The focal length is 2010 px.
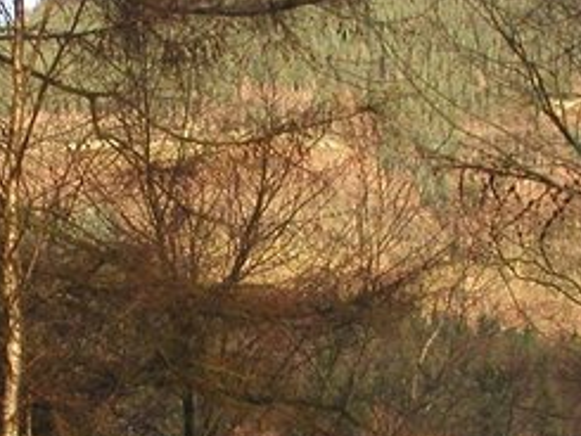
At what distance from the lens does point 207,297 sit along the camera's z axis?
728 inches

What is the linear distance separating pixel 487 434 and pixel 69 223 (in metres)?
10.5

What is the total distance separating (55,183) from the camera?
57.4ft

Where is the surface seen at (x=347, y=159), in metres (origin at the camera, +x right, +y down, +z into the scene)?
(0.56, -0.58, 20.49)

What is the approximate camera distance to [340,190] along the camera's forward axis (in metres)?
21.5

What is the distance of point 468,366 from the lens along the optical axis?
25723 mm

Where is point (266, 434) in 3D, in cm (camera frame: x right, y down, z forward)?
(-23, 206, 1911)

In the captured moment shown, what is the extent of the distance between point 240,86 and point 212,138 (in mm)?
663

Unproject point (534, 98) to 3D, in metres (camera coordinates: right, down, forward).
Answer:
(1.94, -0.95, 16.41)

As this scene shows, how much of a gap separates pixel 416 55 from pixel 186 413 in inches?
171

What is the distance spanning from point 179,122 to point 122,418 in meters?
2.77

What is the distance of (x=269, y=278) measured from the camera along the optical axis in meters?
20.1

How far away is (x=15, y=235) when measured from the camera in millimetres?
14495

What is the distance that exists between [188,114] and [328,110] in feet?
4.48

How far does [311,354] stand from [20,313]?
601 cm

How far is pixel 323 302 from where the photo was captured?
64.3ft

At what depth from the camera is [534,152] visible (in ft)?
55.5

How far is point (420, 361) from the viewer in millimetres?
21895
